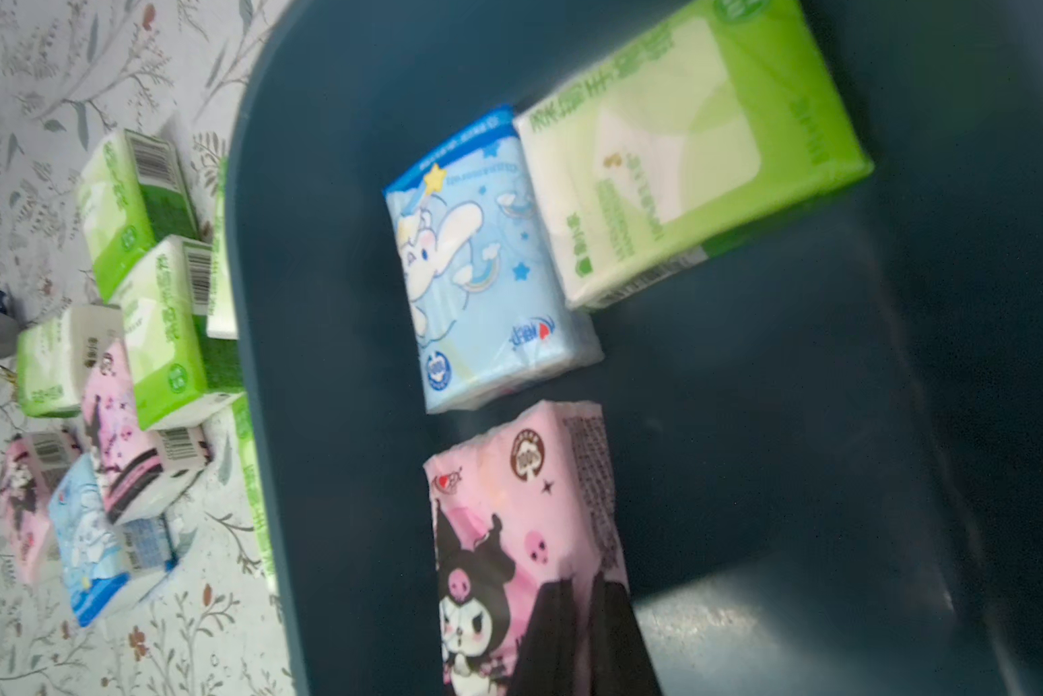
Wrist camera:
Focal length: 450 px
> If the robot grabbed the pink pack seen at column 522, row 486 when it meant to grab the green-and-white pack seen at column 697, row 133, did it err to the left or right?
Left
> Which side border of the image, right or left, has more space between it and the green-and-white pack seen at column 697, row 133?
Left
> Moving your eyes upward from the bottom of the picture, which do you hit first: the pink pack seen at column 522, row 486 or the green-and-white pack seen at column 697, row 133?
The pink pack
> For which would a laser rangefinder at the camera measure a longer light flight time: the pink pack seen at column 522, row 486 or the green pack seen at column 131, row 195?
The green pack
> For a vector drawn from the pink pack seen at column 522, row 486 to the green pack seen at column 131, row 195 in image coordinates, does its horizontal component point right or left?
Left
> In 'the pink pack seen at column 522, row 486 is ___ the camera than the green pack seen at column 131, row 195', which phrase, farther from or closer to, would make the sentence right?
Closer to
